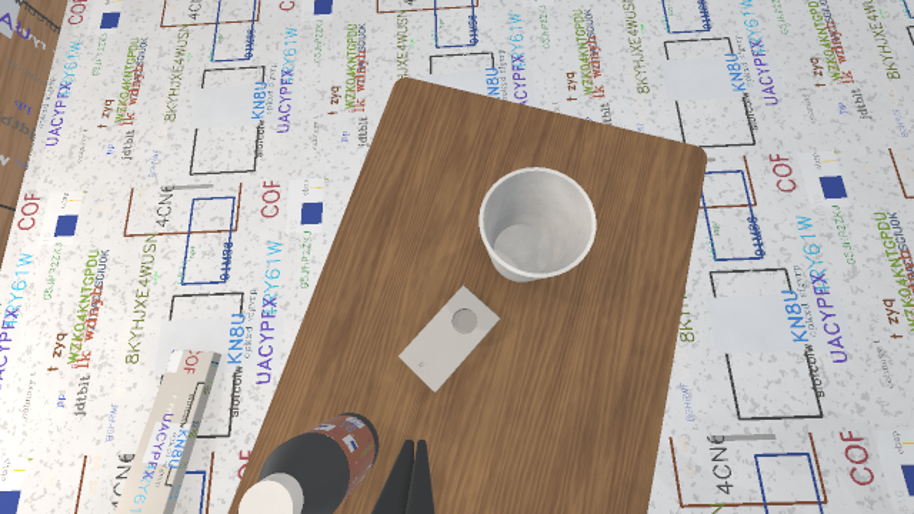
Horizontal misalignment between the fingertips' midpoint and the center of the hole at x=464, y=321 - 2.2 in
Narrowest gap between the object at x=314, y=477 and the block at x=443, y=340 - 2.4 in
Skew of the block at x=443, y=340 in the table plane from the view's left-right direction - 48 degrees
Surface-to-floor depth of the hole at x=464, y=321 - 0.4 in
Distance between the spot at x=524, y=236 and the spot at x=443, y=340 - 5.1 in
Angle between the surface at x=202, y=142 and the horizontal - 0 degrees
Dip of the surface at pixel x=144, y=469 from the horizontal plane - 11 degrees
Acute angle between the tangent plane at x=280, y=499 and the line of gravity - 89 degrees
